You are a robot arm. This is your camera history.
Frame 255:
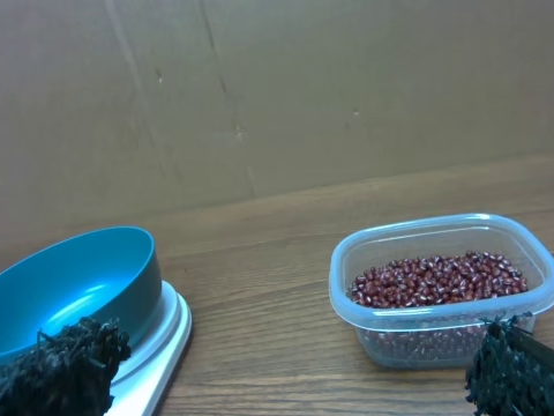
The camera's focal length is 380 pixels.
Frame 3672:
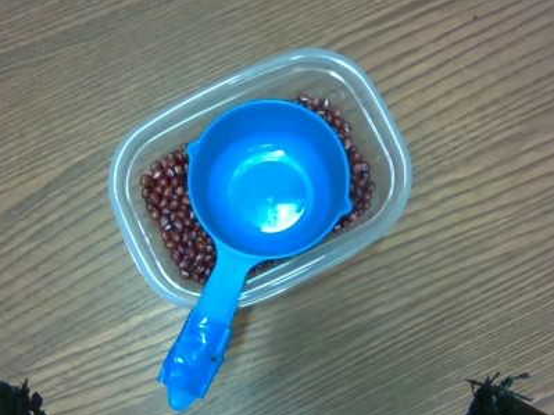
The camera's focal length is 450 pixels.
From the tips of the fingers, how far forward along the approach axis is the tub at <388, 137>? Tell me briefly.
178 mm along the approach axis.
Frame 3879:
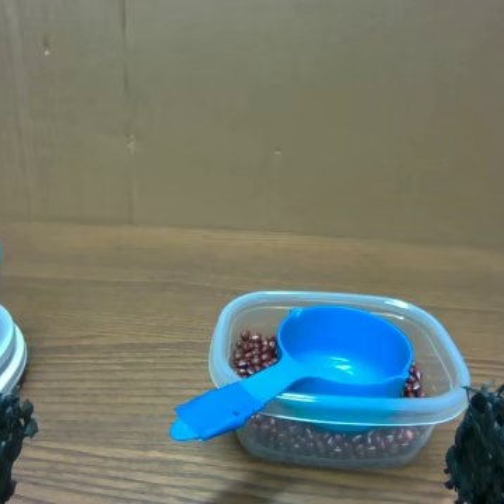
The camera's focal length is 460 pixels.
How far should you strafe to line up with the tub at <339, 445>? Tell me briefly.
For the tub at <339, 445>: 57 mm right.
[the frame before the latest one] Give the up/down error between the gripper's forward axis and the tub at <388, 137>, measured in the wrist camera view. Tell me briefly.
Should be 23 mm up.
